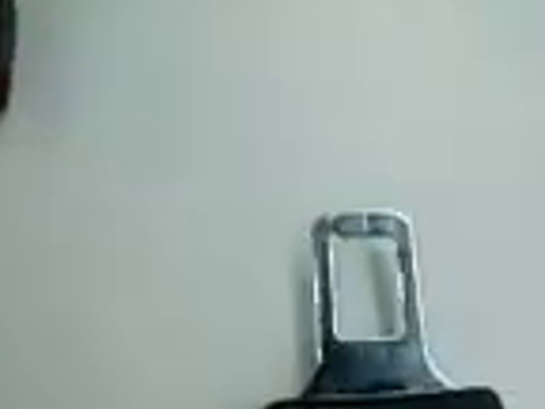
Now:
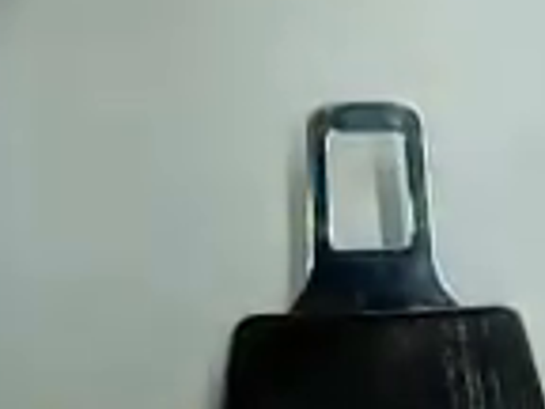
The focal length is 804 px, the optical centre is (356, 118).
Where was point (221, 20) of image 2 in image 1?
[232, 114]
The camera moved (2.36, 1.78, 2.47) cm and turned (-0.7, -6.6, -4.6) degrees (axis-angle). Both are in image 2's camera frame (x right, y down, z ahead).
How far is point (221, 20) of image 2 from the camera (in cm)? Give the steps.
In image 1: (232, 114)
Lens distortion: small
Without the rotation = (232, 114) rotated by (0.7, 6.6, 4.6) degrees = (327, 98)
Shift in x = 327 - 221 = 106 px
Pixels from centre = 327 - 356 = -29 px
Depth = (focal length · move right - pixels from centre · move ahead) / shift = (804 · 2.36 - (-29) · 2.47) / 106 = (1897.44 - (-71.63)) / 106 = 1969.07 / 106 = 18.6 cm
